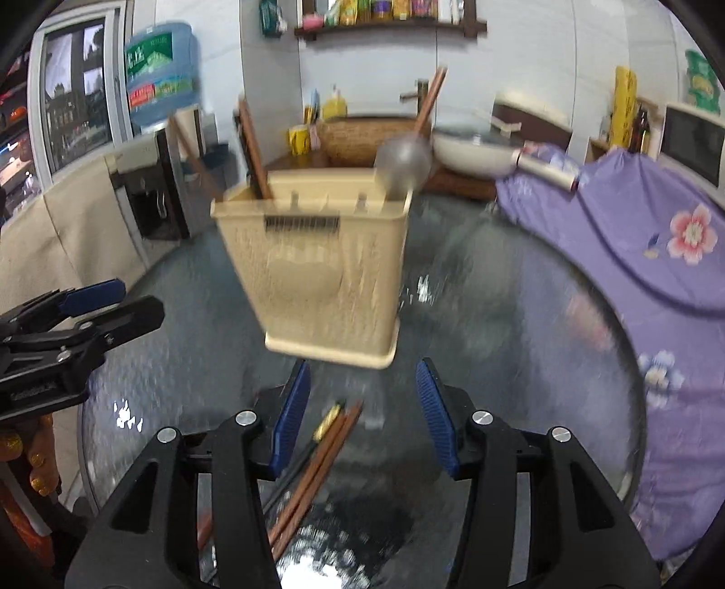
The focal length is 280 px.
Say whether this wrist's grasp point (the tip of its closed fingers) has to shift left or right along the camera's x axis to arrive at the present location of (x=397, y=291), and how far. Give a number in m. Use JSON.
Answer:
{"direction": "right", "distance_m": 0.024}

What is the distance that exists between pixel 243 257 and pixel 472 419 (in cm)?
19.2

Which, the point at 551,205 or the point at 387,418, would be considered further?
the point at 551,205

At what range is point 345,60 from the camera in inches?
34.36

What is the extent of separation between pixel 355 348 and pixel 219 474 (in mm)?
207

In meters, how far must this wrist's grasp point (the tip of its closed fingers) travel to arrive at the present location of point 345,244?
0.083

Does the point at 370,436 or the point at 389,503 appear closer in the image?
the point at 389,503

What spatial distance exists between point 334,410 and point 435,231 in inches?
13.89

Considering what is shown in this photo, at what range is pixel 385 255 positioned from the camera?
0.578 ft

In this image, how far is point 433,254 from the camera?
1.340ft

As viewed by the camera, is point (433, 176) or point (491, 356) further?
point (433, 176)

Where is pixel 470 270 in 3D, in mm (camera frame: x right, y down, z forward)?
(153, -32, 374)

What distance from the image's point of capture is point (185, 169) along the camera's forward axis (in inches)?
27.64

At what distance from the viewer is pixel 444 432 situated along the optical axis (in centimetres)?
7.5

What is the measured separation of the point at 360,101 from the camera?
98.7 centimetres

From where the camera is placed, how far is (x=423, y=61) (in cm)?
80.6

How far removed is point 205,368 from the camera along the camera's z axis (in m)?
0.259

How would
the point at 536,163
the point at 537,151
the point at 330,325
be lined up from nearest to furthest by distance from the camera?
the point at 330,325 → the point at 536,163 → the point at 537,151

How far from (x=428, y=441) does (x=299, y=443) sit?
0.347ft

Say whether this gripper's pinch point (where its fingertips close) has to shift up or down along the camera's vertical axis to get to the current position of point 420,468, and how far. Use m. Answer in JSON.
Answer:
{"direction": "down", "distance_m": 0.100}

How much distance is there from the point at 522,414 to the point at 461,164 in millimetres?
674

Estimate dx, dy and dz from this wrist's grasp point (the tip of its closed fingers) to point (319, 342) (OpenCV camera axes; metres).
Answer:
(-0.042, 0.011, 0.131)

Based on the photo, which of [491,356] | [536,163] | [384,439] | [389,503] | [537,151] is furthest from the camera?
[537,151]

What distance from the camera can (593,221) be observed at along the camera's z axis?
1.624ft

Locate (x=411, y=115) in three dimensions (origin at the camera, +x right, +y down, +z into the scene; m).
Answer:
(0.188, -0.680, 0.906)

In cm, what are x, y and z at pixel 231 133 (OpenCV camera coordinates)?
(-47.1, -57.4, 81.0)

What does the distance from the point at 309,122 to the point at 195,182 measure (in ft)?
1.865
